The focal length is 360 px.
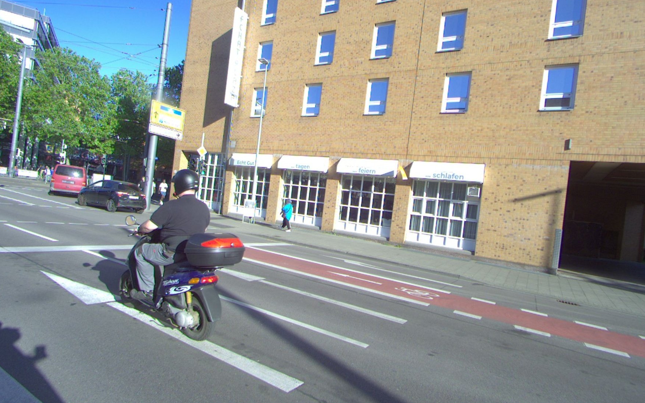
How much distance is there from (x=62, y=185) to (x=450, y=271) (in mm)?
22732

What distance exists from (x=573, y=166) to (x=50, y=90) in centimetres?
6562

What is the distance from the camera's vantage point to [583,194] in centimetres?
2550

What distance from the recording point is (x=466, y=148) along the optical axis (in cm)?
1608

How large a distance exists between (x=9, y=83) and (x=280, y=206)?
159 ft

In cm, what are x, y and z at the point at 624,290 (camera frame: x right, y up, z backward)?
(1026, -290, -1240)

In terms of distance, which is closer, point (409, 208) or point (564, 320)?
point (564, 320)

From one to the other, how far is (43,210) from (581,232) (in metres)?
30.7

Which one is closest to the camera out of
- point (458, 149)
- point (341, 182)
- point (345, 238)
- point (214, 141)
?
point (458, 149)

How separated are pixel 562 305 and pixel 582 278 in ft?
19.9

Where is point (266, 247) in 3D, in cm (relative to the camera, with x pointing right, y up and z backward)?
(-193, -152, -1261)

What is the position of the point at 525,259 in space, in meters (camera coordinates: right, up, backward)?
(8.13, -2.25, -14.64)

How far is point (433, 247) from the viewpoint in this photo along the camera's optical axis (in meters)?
16.5

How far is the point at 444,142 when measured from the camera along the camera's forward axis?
16595 mm

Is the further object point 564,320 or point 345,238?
point 345,238

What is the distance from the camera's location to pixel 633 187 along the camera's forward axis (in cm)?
1935

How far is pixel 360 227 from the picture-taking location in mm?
18678

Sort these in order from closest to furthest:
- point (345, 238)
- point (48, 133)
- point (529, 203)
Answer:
1. point (529, 203)
2. point (345, 238)
3. point (48, 133)

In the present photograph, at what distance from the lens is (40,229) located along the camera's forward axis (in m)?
9.57

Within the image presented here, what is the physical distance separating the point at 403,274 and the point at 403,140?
8.60m

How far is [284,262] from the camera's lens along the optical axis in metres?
9.81

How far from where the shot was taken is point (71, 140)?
186 feet

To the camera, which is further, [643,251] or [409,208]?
[643,251]
